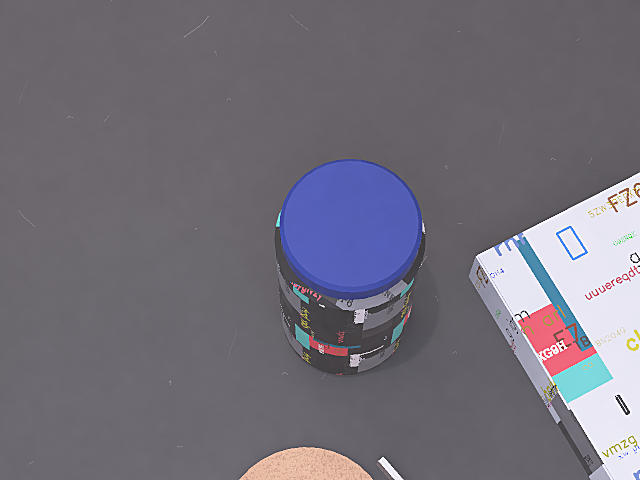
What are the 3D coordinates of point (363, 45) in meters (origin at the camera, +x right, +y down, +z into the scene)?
(0.027, -0.120, 0.770)

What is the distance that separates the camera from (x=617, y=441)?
649 millimetres

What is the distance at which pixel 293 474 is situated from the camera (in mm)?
674

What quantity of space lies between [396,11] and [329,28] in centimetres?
4.3

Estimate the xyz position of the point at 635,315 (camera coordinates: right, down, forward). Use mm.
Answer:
(170, 41, 673)

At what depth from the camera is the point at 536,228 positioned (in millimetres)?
691

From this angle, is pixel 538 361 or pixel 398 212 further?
pixel 538 361

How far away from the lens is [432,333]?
0.706 metres

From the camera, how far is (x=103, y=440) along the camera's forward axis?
0.684 m

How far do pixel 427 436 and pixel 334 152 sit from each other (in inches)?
6.99

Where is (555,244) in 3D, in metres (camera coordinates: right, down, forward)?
(0.129, 0.002, 0.687)

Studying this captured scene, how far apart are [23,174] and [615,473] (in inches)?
14.80

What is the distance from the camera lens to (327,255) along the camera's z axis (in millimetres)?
566

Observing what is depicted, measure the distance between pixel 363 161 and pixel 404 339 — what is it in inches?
6.12

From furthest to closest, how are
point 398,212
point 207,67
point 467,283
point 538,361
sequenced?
point 207,67 > point 467,283 > point 538,361 > point 398,212

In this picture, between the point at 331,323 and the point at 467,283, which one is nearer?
the point at 331,323

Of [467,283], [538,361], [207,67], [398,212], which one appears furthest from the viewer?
[207,67]

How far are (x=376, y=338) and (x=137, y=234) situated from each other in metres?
0.172

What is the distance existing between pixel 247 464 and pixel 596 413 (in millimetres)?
188

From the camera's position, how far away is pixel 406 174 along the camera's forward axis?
74.0 centimetres

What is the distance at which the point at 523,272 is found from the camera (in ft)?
2.236

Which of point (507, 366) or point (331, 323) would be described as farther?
point (507, 366)

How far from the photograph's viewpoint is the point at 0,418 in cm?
68.8
